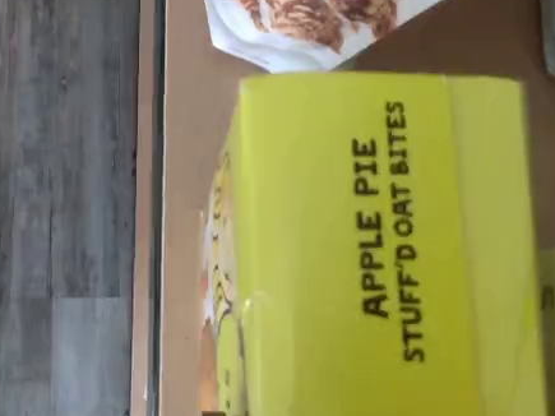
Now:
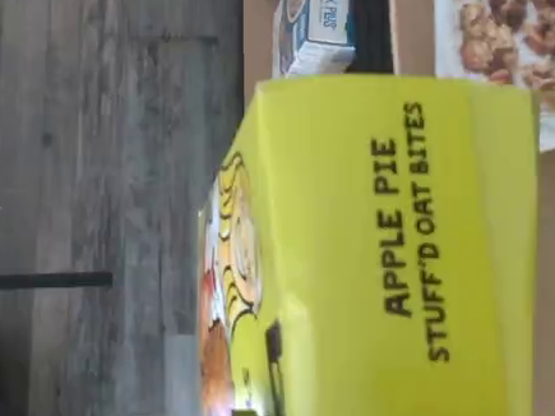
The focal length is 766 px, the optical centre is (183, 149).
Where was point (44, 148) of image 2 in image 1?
out of view
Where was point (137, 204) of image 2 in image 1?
[27, 162]
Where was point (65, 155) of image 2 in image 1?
out of view
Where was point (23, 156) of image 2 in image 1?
out of view
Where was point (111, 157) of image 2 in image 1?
[1, 113]
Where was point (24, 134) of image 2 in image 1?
out of view
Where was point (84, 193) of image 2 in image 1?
out of view
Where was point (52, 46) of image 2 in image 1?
out of view
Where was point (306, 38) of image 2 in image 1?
out of view
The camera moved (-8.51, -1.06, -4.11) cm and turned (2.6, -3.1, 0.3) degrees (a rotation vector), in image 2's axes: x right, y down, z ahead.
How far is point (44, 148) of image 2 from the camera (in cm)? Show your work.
Same point in image 1: out of view, so can't triangulate
Depth ≈ 107.0 cm
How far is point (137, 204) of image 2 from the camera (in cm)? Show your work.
Same point in image 1: (27, 162)
Lens distortion: small
Corrected for the turn = (27, 162) rotated by (-2.6, 3.1, -0.3) degrees = (70, 197)
Parallax in x = 70 - 137 = -67 px
Pixels from centre = 70 - 183 = -113 px
Depth = (focal length · move right - pixels from centre · move ahead) / parallax = (766 · (-8.51) - (-113) · (-4.11)) / (-67) = (-6518.66 - 464.43) / (-67) = -6983.09 / (-67) = 104.2 cm
